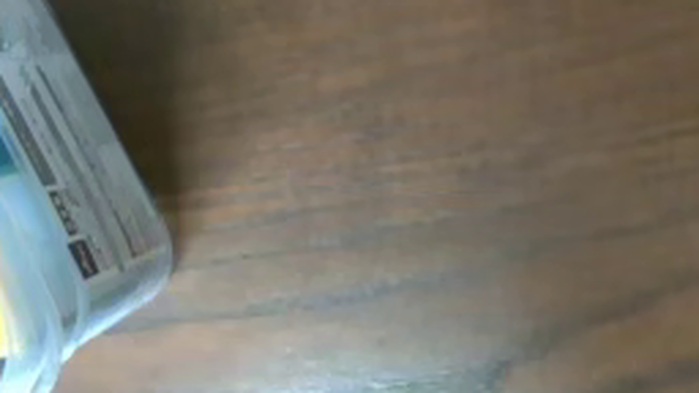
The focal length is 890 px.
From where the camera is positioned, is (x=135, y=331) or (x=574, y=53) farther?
(x=135, y=331)

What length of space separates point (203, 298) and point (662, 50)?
0.517 ft

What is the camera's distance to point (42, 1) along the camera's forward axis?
27.6 cm

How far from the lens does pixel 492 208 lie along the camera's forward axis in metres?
0.261

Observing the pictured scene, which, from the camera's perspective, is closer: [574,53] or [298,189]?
[574,53]

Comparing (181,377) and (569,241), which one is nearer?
(569,241)

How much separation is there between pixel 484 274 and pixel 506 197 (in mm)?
24

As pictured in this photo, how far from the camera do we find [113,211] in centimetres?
24.9

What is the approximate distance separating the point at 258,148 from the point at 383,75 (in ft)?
0.146

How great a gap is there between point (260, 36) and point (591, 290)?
0.408 ft

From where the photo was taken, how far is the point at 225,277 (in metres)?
0.281

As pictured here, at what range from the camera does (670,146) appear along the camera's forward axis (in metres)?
0.248

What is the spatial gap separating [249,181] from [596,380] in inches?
4.74

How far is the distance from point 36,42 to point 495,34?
12.9cm

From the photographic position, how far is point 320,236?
0.895 feet

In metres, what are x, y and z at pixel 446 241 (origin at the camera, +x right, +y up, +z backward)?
(0.030, -0.013, -0.265)

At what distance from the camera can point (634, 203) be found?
0.252 m

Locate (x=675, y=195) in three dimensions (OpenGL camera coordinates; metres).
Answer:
(0.095, 0.000, -0.249)

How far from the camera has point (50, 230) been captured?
0.211 metres

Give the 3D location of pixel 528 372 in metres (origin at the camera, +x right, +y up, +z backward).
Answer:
(0.054, -0.053, -0.264)

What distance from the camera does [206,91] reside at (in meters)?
0.275
